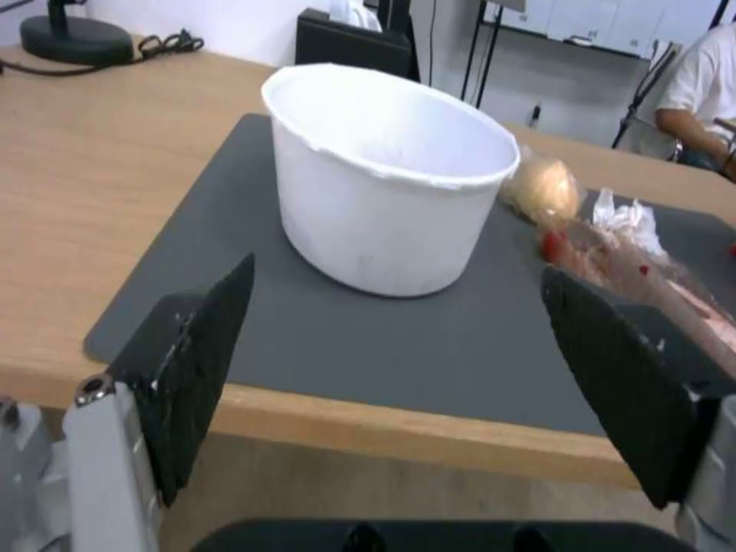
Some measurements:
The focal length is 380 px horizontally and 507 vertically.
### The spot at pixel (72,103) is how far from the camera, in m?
0.47m, roughly.

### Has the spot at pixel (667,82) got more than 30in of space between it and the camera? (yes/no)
Yes.

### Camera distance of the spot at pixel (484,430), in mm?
Around 240mm.

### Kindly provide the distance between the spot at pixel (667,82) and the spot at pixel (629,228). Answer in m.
Around 1.97m.

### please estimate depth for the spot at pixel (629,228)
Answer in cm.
It's roughly 47cm from the lens.

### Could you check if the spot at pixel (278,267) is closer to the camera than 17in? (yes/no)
Yes.

